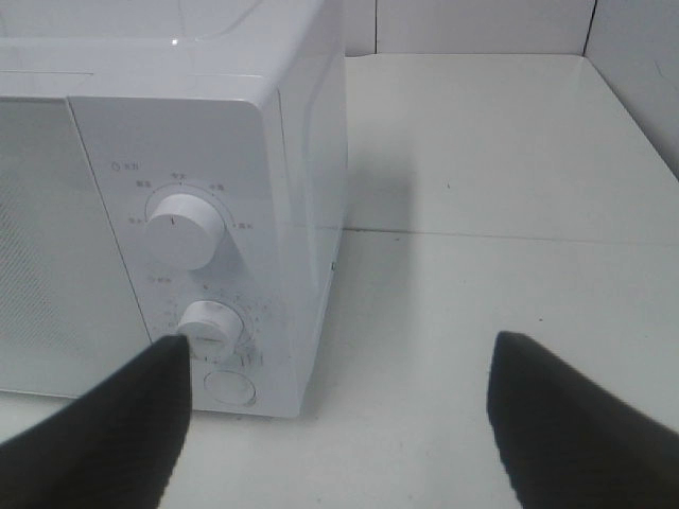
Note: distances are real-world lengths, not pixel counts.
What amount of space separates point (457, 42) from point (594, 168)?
0.423m

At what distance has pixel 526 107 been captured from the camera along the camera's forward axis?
86.1 cm

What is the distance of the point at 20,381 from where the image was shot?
15.42 inches

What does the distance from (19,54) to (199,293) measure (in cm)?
17.1

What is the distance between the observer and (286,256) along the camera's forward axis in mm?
320

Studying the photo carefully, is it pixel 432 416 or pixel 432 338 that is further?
pixel 432 338

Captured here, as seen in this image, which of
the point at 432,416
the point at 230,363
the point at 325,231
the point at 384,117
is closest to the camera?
the point at 230,363

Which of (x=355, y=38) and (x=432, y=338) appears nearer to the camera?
(x=432, y=338)

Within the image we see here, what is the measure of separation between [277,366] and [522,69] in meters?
0.853

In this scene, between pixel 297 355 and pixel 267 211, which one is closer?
pixel 267 211

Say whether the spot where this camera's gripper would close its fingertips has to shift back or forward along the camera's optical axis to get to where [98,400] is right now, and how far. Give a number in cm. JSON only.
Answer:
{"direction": "back", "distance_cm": 3.3}

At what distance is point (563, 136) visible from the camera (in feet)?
2.534

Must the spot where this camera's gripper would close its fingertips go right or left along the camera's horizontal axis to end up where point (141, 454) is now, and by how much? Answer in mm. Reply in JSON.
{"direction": "left", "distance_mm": 35}

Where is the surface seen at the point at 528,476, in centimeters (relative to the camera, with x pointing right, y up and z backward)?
(3.6, -4.6, -10.2)

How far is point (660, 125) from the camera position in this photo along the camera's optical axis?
71.3 centimetres

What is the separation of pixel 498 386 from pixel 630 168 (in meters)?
0.680

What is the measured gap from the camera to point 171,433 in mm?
107

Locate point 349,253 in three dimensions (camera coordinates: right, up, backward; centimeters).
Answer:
(1.1, -2.2, -56.5)

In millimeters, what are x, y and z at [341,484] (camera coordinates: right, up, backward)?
(1, -169, -360)

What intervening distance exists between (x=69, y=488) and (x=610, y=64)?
99.5 cm

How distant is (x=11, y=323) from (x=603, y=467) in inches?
14.87

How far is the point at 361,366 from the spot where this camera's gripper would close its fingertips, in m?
0.332

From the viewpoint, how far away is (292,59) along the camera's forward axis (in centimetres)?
30.6

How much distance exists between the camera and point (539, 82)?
0.951 meters

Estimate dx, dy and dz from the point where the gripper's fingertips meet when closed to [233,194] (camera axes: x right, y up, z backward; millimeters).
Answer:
(-55, 51, -155)

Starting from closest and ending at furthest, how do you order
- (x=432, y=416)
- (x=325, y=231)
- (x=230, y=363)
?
(x=230, y=363) → (x=432, y=416) → (x=325, y=231)

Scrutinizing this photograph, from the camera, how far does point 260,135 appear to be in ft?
0.843
